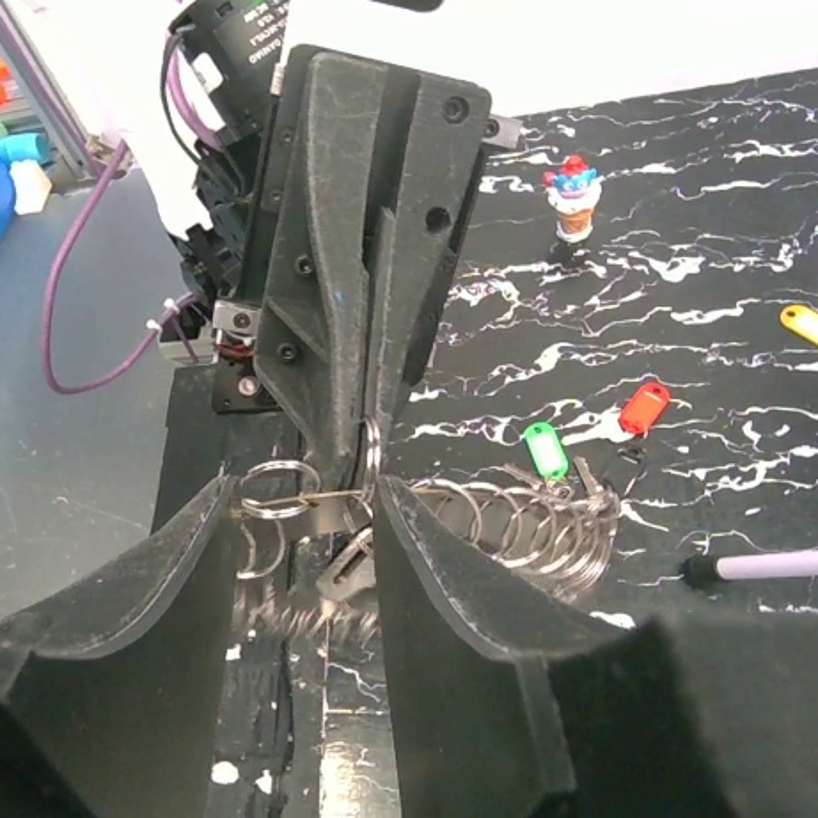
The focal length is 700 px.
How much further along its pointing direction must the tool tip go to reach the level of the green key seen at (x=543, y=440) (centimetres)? 23.5 cm
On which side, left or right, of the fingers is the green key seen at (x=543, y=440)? right
